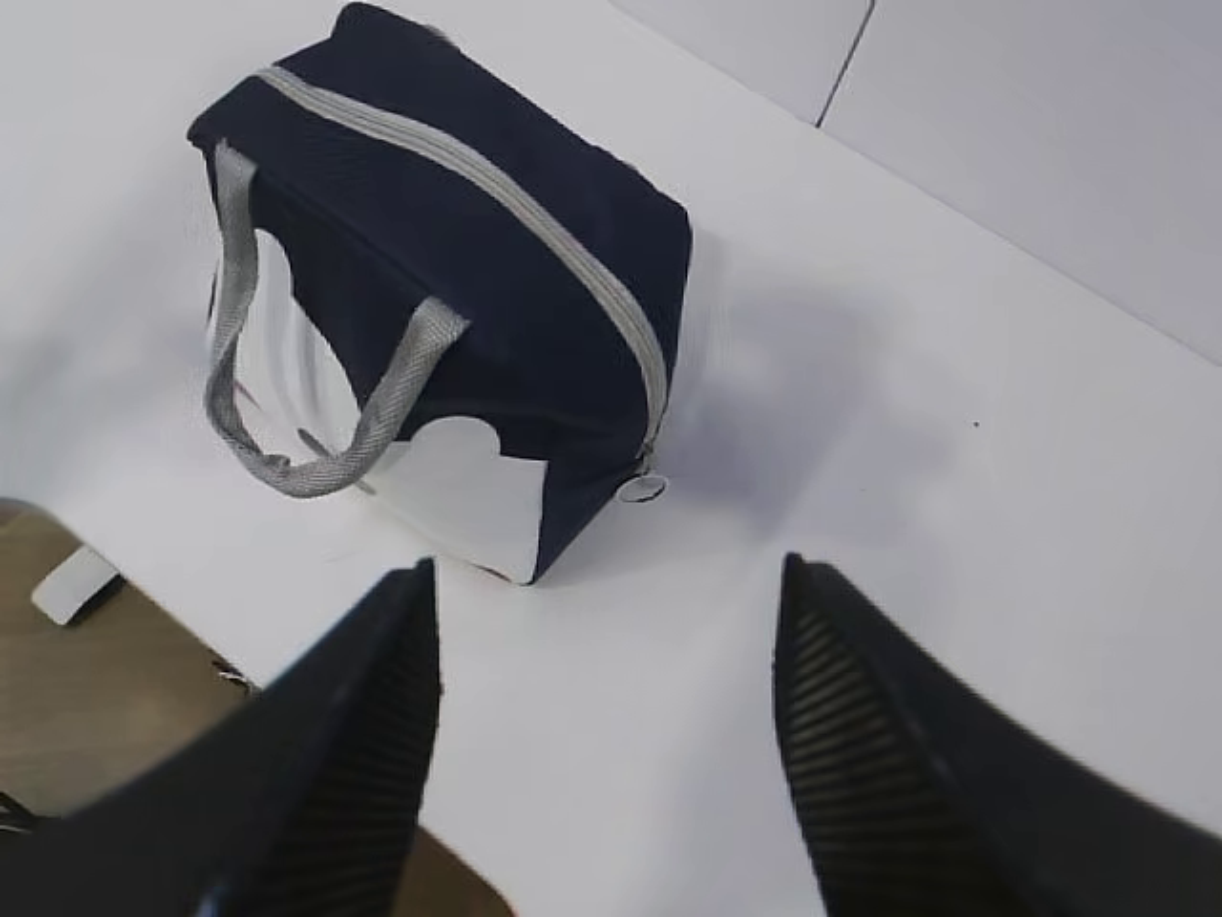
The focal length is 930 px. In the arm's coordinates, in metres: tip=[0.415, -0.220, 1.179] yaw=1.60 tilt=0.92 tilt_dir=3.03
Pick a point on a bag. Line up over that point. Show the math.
Bag: pixel (480, 249)
Going straight down, the gripper lands at: (442, 840)
Error right in the picture ≈ -0.010 m, after correcting for the viewing angle (in raw pixels, the point is right of the landing spot)
Error up in the picture ≈ 0.192 m
Picture right, in the arm's axes = (cos(yaw), sin(yaw)) = (cos(1.60), sin(1.60)) = (-0.029, 1.000)
Picture up, in the arm's axes = (-sin(yaw), cos(yaw)) = (-1.000, -0.029)
Move = error right * picture right + error up * picture up = -0.010 * (-0.029, 1.000) + 0.192 * (-1.000, -0.029) = (-0.192, -0.016) m
New position = tip + move = (0.415, -0.220) + (-0.192, -0.016) = (0.223, -0.236) m
Distance to move = sqrt((-0.192)^2 + (-0.016)^2) = 0.193 m
Lined up to begin with (within 0.02 m)? 0.193 >= 0.02, so no
